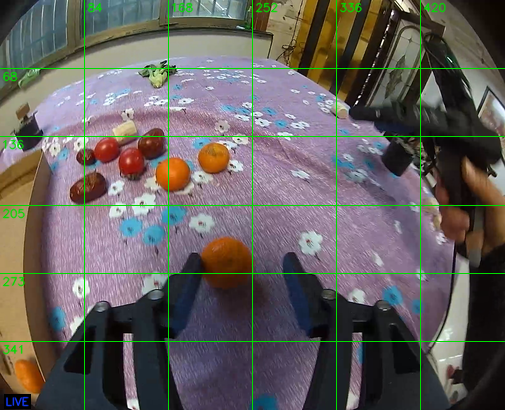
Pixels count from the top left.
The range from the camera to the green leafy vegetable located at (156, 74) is 334 mm.
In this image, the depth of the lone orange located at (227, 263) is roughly 120 mm.
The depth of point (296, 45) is 1092 mm.
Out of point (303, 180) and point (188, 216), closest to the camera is point (188, 216).
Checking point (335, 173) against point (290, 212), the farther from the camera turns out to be point (335, 173).
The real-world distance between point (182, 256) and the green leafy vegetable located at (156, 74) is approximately 416 mm.
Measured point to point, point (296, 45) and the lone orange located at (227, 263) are 1679 mm apart.
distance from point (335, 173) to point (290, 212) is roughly 88 mm
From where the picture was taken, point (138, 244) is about 143 mm away.
